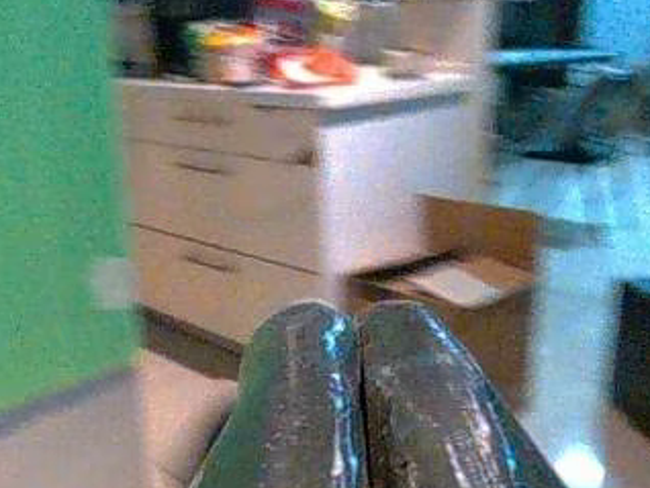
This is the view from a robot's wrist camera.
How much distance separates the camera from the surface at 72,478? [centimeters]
65.1
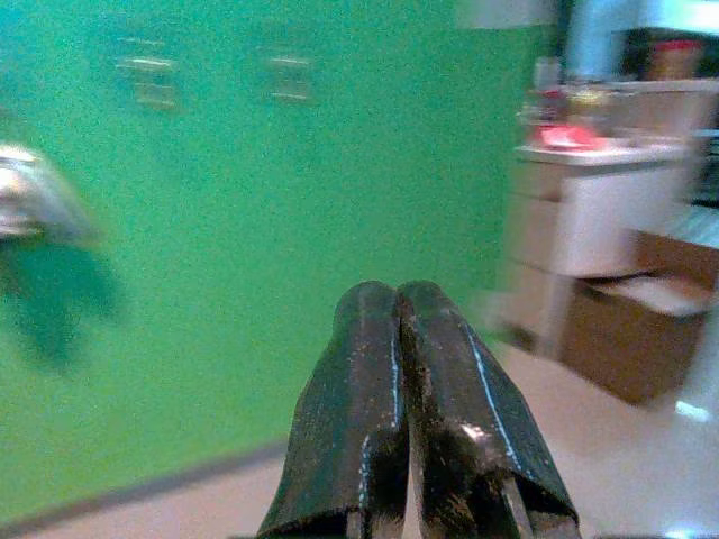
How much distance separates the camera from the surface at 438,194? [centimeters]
38.1
